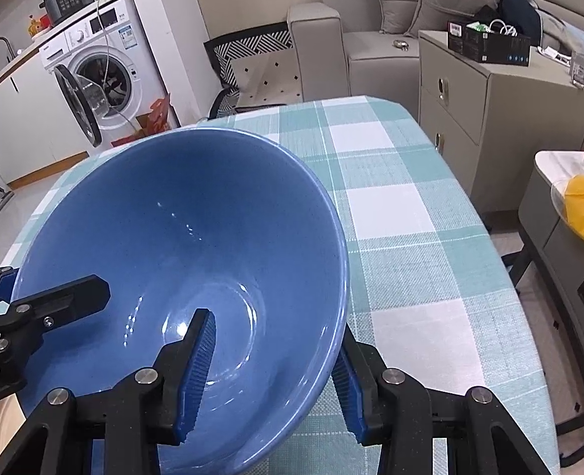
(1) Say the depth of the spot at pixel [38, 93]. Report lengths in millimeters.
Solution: 1214 millimeters
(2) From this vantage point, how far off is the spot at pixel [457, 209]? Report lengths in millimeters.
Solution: 279 millimeters
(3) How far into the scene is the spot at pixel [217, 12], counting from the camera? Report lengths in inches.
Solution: 56.2 inches
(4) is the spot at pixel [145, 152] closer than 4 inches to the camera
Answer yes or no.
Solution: No
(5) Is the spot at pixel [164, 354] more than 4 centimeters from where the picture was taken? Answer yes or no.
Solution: Yes
